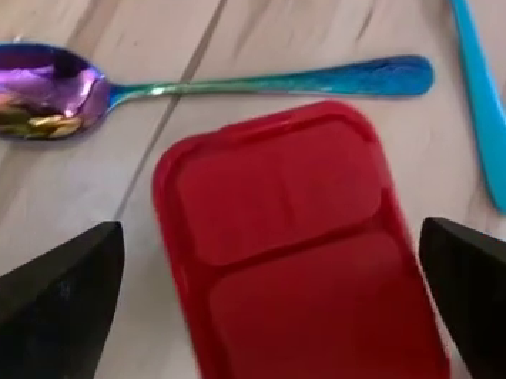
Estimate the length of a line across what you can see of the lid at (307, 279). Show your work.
Real size ≈ 4.7 cm
Edge pixels: (182, 315), (413, 250)
Size in pixels = √((413 - 182)² + (315 - 250)²) = 240 px
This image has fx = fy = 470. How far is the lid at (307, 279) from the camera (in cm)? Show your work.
Depth = focal length · real size / size in pixels = 470 · 4.7 / 240 = 9.2 cm
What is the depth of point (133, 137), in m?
0.169
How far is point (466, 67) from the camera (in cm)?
18.6
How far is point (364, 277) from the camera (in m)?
0.090
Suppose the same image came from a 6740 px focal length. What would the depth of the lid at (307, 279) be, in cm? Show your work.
Depth = focal length · real size / size in pixels = 6740 · 4.7 / 240 = 132.0 cm
